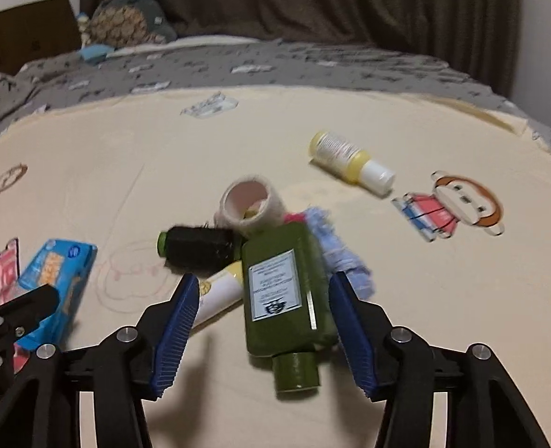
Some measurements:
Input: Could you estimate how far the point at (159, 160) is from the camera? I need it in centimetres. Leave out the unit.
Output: 28.7
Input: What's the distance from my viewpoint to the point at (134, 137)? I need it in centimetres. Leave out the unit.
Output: 33.7
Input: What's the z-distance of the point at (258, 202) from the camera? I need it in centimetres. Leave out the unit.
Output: 16.4
